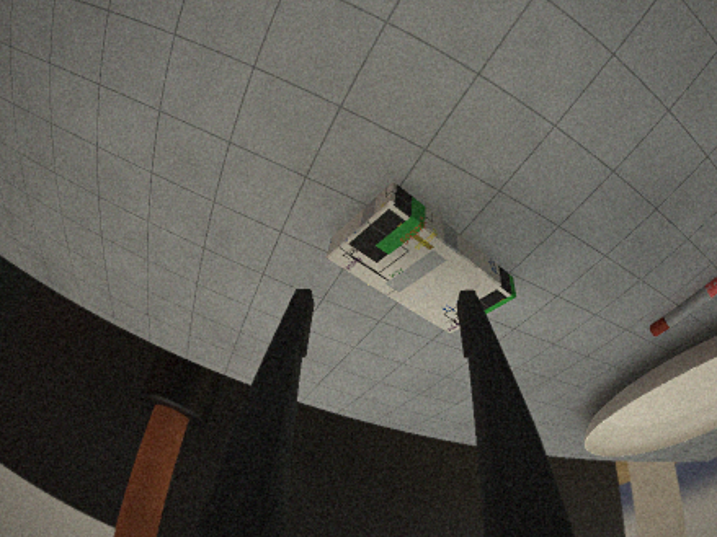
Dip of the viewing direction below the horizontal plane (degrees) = 43
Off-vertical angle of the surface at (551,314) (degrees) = 90
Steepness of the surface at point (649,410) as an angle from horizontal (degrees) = 0
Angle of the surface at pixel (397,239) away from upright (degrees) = 90
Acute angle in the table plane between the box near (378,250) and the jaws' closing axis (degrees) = 40
